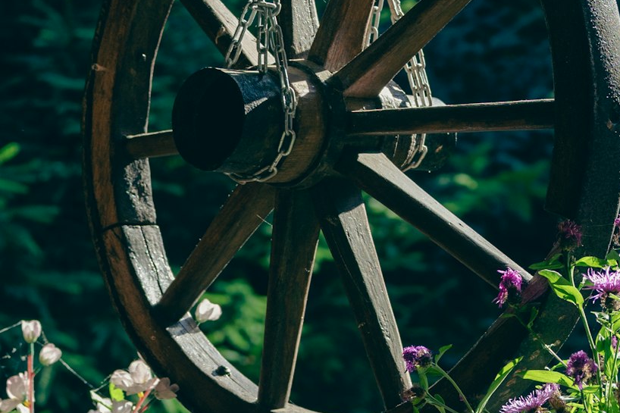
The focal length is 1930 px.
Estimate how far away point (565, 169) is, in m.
1.719
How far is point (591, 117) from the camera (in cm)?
170.2
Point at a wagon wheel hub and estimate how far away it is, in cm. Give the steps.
Location: (256, 125)
Endpoints: (172, 118), (453, 134)
Size in the image = √((453 - 172)² + (134 - 118)²) = 281 px
Actual size ≈ 27.6 cm
Distance = focal length · actual size / size in the image = 1930 · 27.6 / 281 = 189.6 cm
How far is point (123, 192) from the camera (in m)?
2.083
